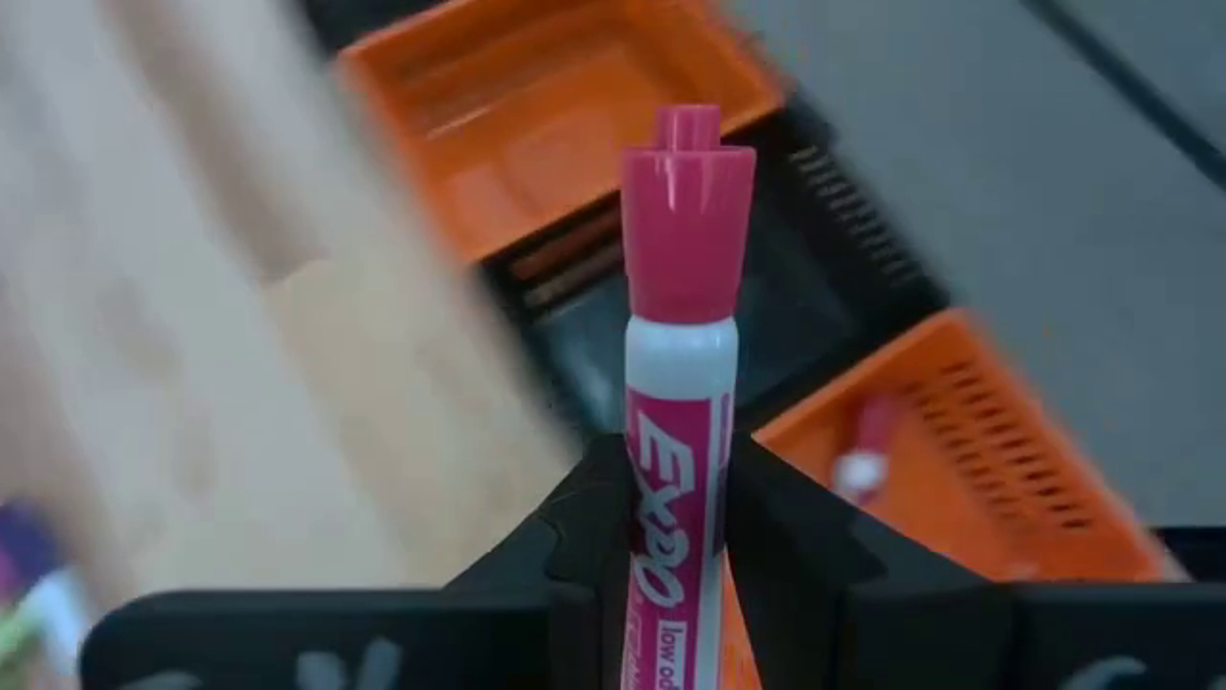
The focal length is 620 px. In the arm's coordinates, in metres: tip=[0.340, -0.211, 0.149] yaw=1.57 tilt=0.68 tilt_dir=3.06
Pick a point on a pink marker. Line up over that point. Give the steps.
Pink marker: at (681, 384)
Spot straight below the gripper: (675, 453)
Offset right in the image ~ -0.003 m
Offset up in the image ~ 0.005 m
Image right, in the arm's axes = (cos(yaw), sin(yaw)) = (cos(1.57), sin(1.57)) = (0.001, 1.000)
Image up, in the arm's axes = (-sin(yaw), cos(yaw)) = (-1.000, 0.001)
Move = offset right * image right + offset up * image up = -0.003 * (0.001, 1.000) + 0.005 * (-1.000, 0.001) = (-0.005, -0.003) m
Target = tip + move = (0.340, -0.211) + (-0.005, -0.003) = (0.335, -0.214) m
Length of the move = sqrt((-0.005)**2 + (-0.003)**2) = 0.006 m
Lined up before moving (within 0.02 m)? 0.006 < 0.02, so yes
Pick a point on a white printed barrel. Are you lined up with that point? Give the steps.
White printed barrel: at (681, 556)
Spot straight below the gripper: (675, 453)
Offset right in the image ~ -0.001 m
Offset up in the image ~ -0.017 m
Image right, in the arm's axes = (cos(yaw), sin(yaw)) = (cos(1.57), sin(1.57)) = (0.001, 1.000)
Image up, in the arm's axes = (-sin(yaw), cos(yaw)) = (-1.000, 0.001)
Move = offset right * image right + offset up * image up = -0.001 * (0.001, 1.000) + (-0.017) * (-1.000, 0.001) = (0.017, -0.001) m
Target = tip + move = (0.340, -0.211) + (0.017, -0.001) = (0.357, -0.212) m
Length of the move = sqrt(0.017**2 + (-0.001)**2) = 0.017 m
Lined up (within 0.02 m)? 0.017 < 0.02, so yes
